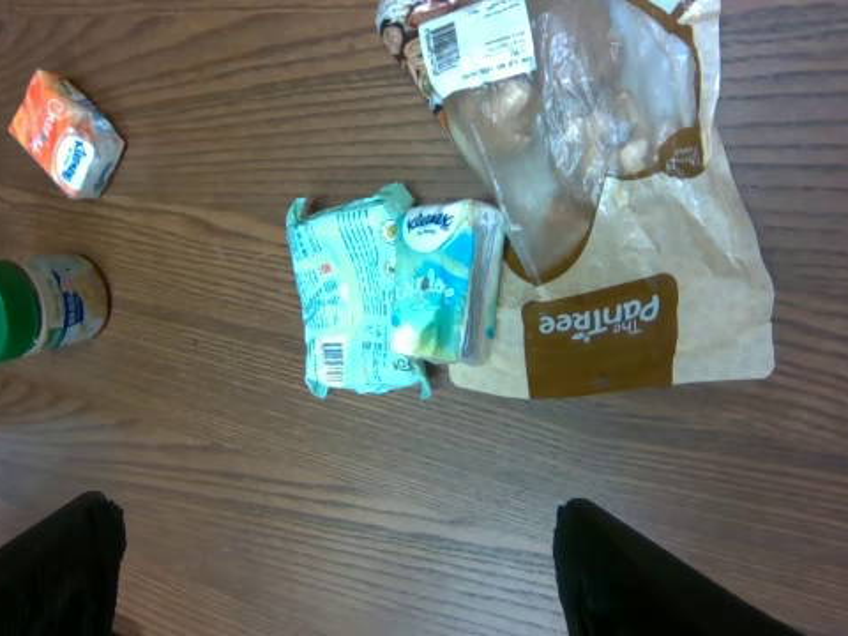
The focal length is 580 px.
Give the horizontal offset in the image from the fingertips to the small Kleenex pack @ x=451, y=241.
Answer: 4.5 centimeters to the right
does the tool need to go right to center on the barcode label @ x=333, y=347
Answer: No
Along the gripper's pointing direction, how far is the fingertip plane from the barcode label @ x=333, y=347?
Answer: 22.4 centimeters
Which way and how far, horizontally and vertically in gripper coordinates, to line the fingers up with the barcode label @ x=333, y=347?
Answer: 1.1 centimeters to the left, 8.4 centimeters down
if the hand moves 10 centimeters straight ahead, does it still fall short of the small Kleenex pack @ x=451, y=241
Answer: Yes
